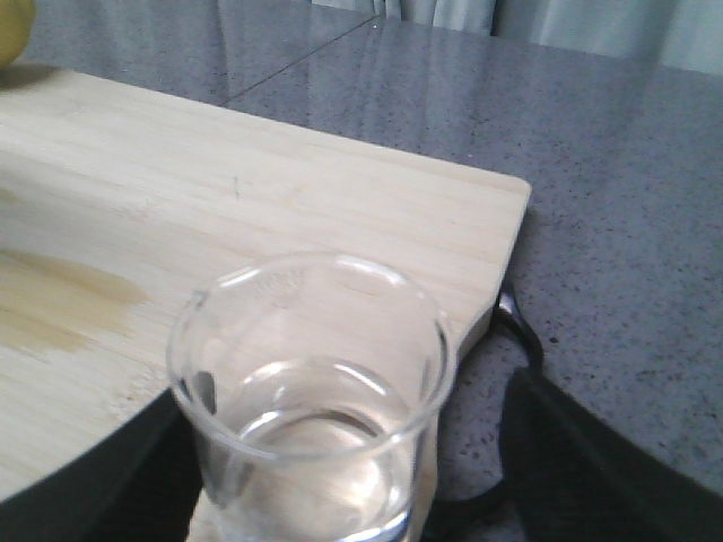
L/R of the lemon located at <11, 33> w.r.t. gripper ... left
jaw tips to the lemon located at <11, 33> forward along the tool axis (m) ... 0.246
the lemon located at <11, 33> height off gripper centerline, wrist view (m; use signs: + is up) ... 0.080
